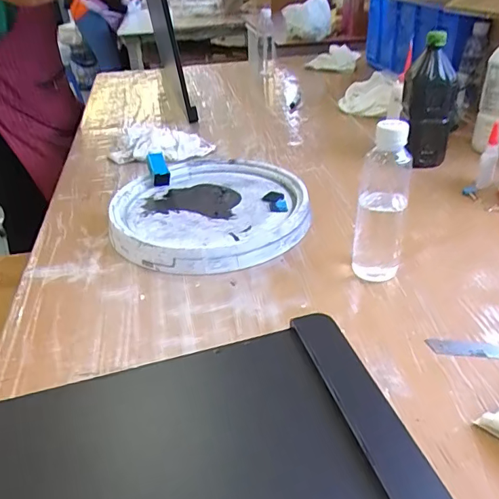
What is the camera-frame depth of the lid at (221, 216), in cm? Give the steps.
Opposite edges: (108, 216), (311, 216)
Real span across the line of sight ≈ 30.8 cm
Apparent span = 311 − 108 = 203 px
Focal length ≈ 470 px
Depth = focal length × real span / apparent span = 470 × 30.8 / 203 = 71.3 cm
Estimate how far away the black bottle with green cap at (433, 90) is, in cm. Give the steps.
Opposite edges: (437, 30), (421, 168)
Real span across the line of sight ≈ 23.3 cm
Apparent span = √((437 − 421)² + (168 − 30)²) = 139 px
Depth = focal length × real span / apparent span = 470 × 23.3 / 139 = 78.8 cm
